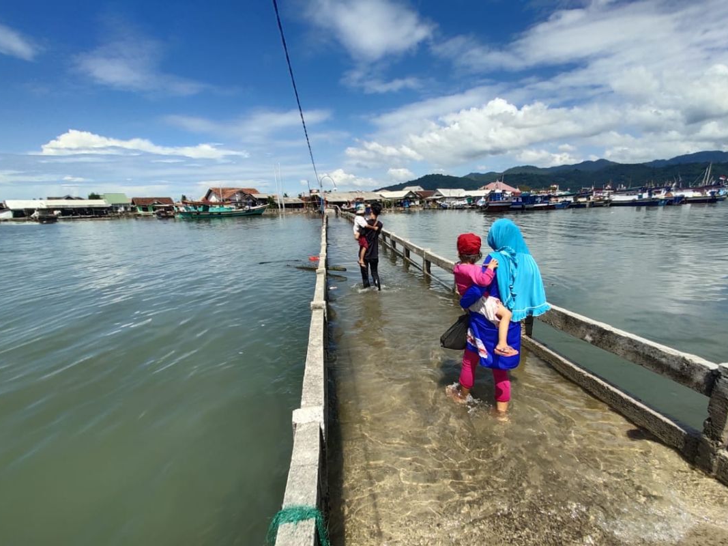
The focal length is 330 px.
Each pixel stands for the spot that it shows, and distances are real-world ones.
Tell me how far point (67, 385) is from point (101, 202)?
95744mm

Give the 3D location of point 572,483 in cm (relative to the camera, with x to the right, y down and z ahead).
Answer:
(170, 171, 260)

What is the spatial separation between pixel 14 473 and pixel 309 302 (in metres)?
6.28

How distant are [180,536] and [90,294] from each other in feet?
38.4

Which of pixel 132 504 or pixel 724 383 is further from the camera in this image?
pixel 132 504

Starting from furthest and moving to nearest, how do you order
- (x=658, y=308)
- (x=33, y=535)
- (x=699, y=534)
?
1. (x=658, y=308)
2. (x=33, y=535)
3. (x=699, y=534)

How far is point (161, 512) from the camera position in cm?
327

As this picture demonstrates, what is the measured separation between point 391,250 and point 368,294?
27.6ft

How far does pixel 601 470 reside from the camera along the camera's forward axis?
2.70 m

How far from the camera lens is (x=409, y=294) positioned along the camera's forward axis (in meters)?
8.66

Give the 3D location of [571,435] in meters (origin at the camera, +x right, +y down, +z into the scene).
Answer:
(2.04, 1.59, 3.15)

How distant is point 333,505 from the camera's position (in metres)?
2.63

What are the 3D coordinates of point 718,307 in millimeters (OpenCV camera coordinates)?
(9272, 908, 8225)

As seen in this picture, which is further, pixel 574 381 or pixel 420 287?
pixel 420 287

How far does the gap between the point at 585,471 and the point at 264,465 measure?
3.15 meters

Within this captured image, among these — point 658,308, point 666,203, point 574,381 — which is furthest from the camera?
point 666,203

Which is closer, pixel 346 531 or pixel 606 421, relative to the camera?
pixel 346 531

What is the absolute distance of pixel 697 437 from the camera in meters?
2.61

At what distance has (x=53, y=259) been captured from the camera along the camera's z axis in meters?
21.1

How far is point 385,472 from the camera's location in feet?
9.52

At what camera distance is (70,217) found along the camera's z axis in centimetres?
7915

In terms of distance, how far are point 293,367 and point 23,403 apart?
405 cm

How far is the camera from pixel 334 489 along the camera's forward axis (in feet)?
9.10
